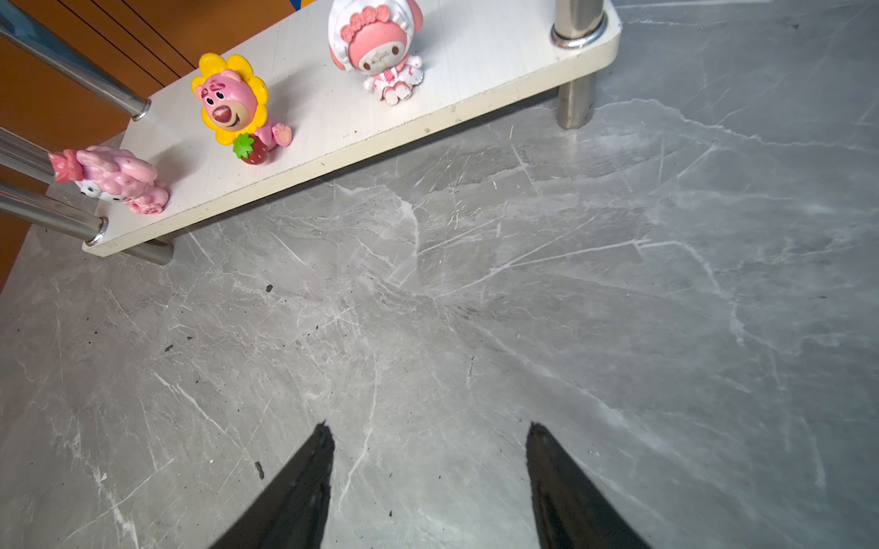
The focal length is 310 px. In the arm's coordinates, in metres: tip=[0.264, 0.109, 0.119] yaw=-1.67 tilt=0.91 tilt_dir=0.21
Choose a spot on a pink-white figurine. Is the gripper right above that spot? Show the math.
Pink-white figurine: pixel (373, 27)
Spot straight below the gripper: (493, 419)
Error right in the image: about -0.028 m
Error up in the image: about 0.193 m
Image right, in the arm's axes = (cos(yaw), sin(yaw)) = (cos(-1.67), sin(-1.67)) = (-0.099, -0.995)
Image up, in the arm's axes = (-sin(yaw), cos(yaw)) = (0.995, -0.099)
Move = error right * image right + error up * image up = -0.028 * (-0.099, -0.995) + 0.193 * (0.995, -0.099) = (0.195, 0.009) m
New position = tip + move = (0.264, 0.109) + (0.195, 0.009) = (0.459, 0.118) m
Distance to move = sqrt(0.195^2 + 0.009^2) = 0.195 m
Lined up (within 0.02 m)? 0.195 >= 0.02, so no
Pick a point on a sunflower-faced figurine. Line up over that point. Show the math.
Sunflower-faced figurine: pixel (230, 92)
Spot straight below the gripper: (493, 419)
Error right in the image: about -0.141 m
Error up in the image: about 0.195 m
Image right, in the arm's axes = (cos(yaw), sin(yaw)) = (cos(-1.67), sin(-1.67)) = (-0.099, -0.995)
Image up, in the arm's axes = (-sin(yaw), cos(yaw)) = (0.995, -0.099)
Move = error right * image right + error up * image up = -0.141 * (-0.099, -0.995) + 0.195 * (0.995, -0.099) = (0.208, 0.121) m
New position = tip + move = (0.264, 0.109) + (0.208, 0.121) = (0.472, 0.230) m
Distance to move = sqrt(0.208^2 + 0.121^2) = 0.241 m
Lined up to begin with (within 0.02 m)? 0.241 >= 0.02, so no
